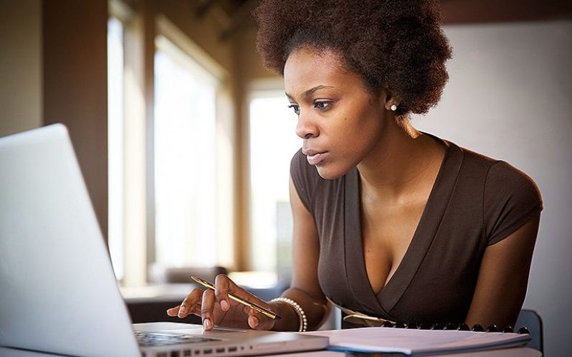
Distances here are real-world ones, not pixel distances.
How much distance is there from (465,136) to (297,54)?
146cm

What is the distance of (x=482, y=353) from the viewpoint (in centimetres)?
87

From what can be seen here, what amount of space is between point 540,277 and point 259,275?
20.2 ft

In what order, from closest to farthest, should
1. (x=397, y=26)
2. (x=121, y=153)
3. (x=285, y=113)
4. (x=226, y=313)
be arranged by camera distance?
(x=226, y=313)
(x=397, y=26)
(x=121, y=153)
(x=285, y=113)

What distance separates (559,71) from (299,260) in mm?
1432

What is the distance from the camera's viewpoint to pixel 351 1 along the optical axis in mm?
1527

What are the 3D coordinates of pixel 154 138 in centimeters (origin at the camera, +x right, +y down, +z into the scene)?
(-115, -35, 627)

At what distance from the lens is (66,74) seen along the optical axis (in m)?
3.34

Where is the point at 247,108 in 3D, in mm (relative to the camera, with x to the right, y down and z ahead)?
(-503, -909, 9227)

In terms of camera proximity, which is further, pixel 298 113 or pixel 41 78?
pixel 41 78

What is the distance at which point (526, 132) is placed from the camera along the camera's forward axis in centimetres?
273

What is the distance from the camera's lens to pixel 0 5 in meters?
3.01

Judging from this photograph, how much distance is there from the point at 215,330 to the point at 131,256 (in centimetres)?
491

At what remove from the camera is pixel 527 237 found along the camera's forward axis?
1.54 metres

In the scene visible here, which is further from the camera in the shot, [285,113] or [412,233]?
[285,113]

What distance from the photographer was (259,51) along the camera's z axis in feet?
5.94

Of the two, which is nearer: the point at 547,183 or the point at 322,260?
the point at 322,260

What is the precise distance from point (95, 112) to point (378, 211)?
2246 millimetres

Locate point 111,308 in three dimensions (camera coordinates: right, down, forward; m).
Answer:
(-0.19, 0.14, 0.78)

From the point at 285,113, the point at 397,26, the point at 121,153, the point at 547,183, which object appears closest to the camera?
the point at 397,26

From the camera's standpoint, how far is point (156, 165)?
6.46 m

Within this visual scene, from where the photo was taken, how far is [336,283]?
5.62 feet

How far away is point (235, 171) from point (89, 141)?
18.3 ft
